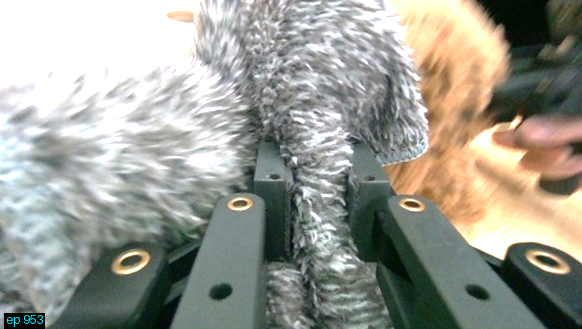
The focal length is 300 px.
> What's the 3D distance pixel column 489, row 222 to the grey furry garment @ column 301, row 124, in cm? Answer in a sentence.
Pixel column 489, row 222 and the grey furry garment @ column 301, row 124 sit about 24 centimeters from each other.
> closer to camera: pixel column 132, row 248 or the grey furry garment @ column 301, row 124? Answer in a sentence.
The nearer to the camera, of pixel column 132, row 248 and the grey furry garment @ column 301, row 124, is pixel column 132, row 248.
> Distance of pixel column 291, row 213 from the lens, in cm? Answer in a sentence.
Pixel column 291, row 213 sits 9 centimeters from the camera.
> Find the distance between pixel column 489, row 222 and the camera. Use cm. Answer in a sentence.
In this image, the depth of pixel column 489, row 222 is roughly 25 centimeters.
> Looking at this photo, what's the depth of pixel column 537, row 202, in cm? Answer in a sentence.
From where the picture was taken, pixel column 537, row 202 is about 27 centimeters away.
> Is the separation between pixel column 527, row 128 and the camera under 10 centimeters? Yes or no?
no
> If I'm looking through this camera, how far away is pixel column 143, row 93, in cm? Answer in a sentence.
As far as I can tell, pixel column 143, row 93 is 8 centimeters from the camera.
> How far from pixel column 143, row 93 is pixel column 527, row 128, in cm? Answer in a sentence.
A straight line from pixel column 527, row 128 to pixel column 143, row 93 would be 22 centimeters long.
